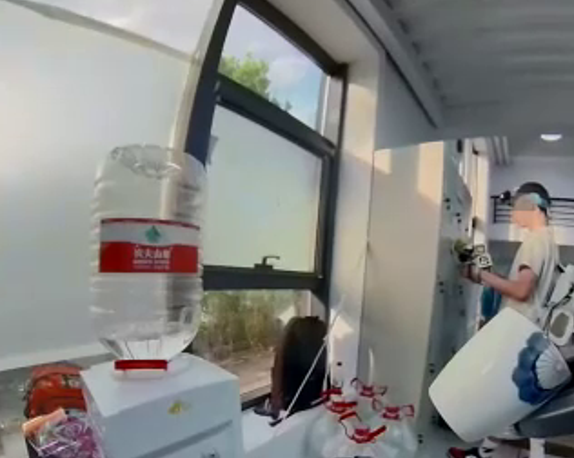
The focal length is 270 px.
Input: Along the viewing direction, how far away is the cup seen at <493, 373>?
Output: 5.3 in or so.
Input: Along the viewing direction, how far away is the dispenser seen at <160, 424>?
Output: 17.0 in or so.
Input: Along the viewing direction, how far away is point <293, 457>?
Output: 39.1 in or so.
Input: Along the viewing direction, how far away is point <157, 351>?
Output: 20.5 in or so.
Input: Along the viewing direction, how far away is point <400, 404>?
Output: 46.0 in or so.
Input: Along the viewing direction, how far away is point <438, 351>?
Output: 50.6 in or so.
